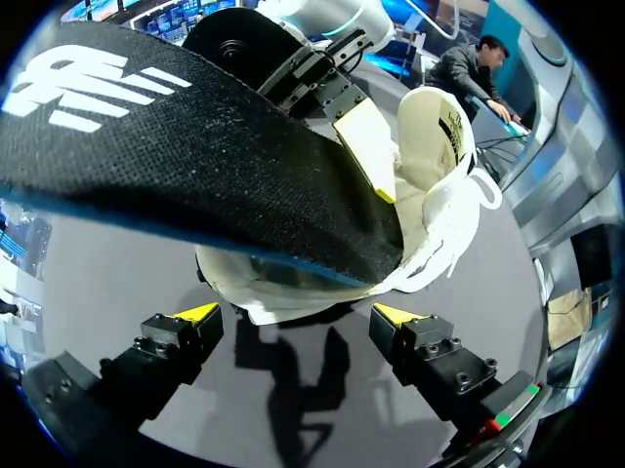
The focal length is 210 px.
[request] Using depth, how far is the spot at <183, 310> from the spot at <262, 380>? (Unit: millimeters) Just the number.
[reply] 102
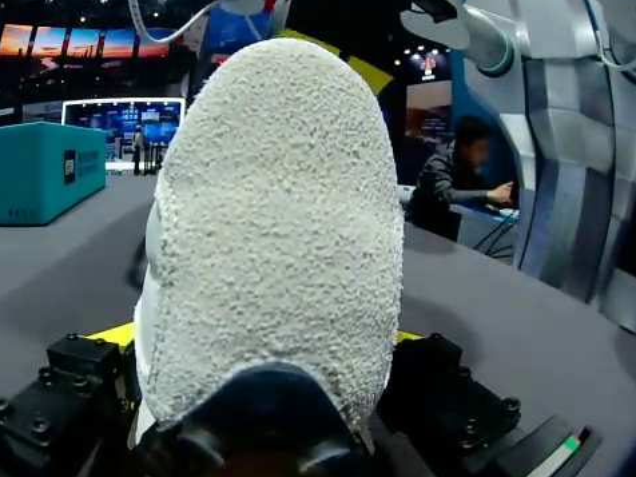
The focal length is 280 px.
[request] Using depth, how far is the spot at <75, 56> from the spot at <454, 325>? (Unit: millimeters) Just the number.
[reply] 6612
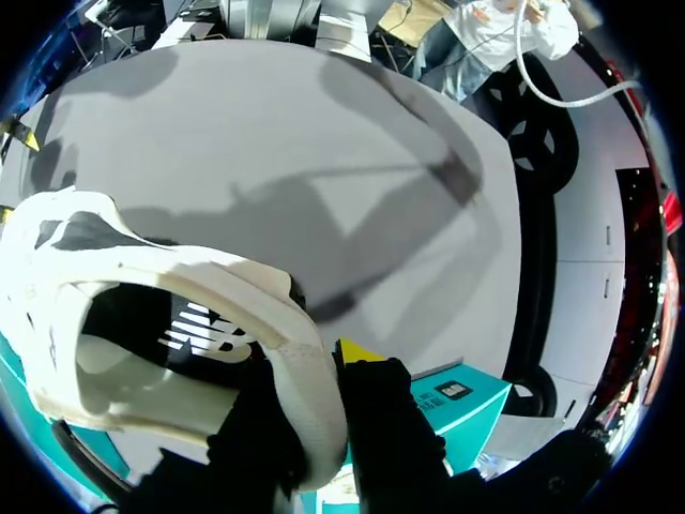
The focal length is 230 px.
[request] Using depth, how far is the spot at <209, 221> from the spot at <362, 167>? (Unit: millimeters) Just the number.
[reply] 231
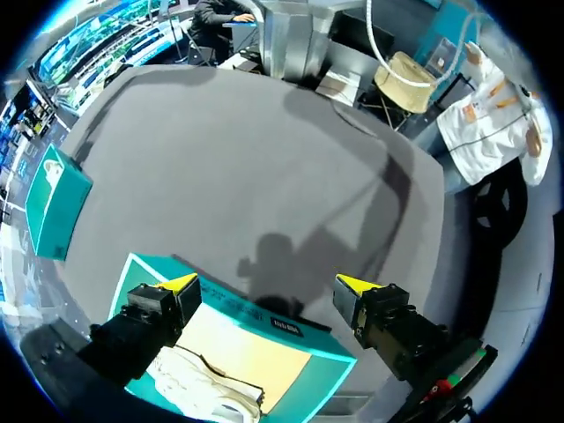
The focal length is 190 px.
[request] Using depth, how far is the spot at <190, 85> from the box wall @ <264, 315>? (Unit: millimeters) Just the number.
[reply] 718
